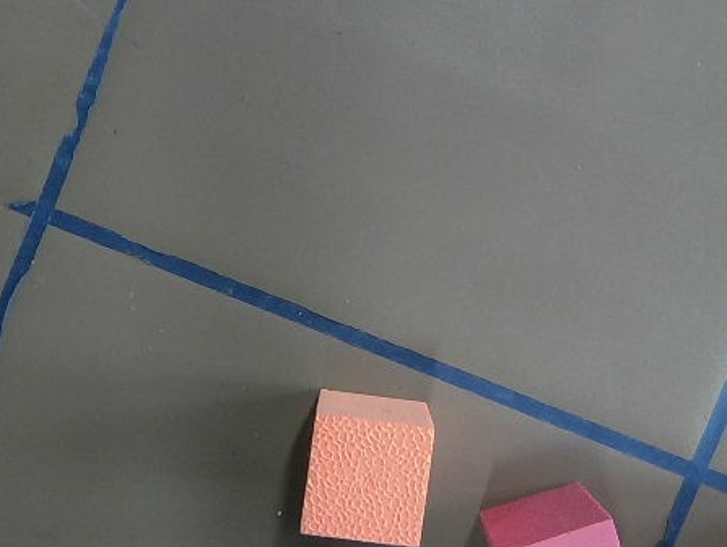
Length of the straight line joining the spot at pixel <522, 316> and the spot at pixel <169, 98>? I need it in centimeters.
23.2 cm.

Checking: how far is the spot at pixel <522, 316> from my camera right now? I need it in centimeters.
42.4 cm.

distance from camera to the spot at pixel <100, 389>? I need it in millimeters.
425 mm.

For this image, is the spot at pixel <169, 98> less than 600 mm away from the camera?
Yes.

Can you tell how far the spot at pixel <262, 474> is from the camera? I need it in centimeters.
42.7 cm.

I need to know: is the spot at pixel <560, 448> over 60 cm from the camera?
No.

